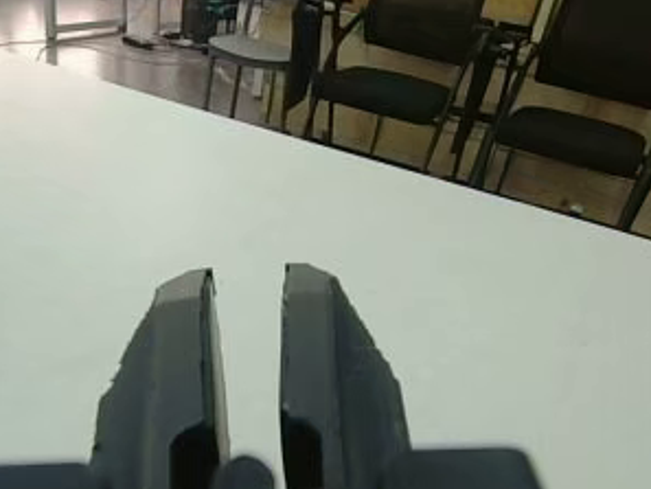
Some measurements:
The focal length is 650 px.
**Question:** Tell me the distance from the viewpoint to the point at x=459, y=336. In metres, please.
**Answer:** About 0.38 metres from the camera.

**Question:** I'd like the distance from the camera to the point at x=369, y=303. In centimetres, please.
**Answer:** That's 39 centimetres.

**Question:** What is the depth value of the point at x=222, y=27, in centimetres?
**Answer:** 443 centimetres or so.

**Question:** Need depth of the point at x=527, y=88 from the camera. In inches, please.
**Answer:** 110 inches from the camera.

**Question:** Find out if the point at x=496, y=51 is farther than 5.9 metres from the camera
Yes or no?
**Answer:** No

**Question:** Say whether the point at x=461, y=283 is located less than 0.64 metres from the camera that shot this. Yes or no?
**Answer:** Yes

